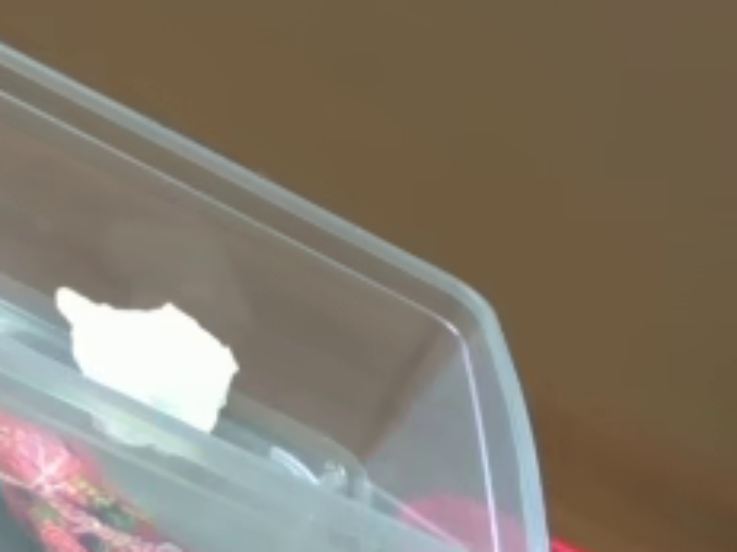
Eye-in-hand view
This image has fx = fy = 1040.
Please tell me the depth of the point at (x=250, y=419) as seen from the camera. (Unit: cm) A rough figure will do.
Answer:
Roughly 44cm from the viewpoint.
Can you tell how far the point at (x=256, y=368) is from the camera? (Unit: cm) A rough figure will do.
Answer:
44cm from the camera.
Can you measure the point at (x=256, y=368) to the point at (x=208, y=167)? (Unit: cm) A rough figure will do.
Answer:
About 9cm.
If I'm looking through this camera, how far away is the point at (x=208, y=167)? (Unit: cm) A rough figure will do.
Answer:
I'd say 40cm.
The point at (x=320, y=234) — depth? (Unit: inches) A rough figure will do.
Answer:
That's 16in.
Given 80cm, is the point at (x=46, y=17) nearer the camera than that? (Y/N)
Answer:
Y
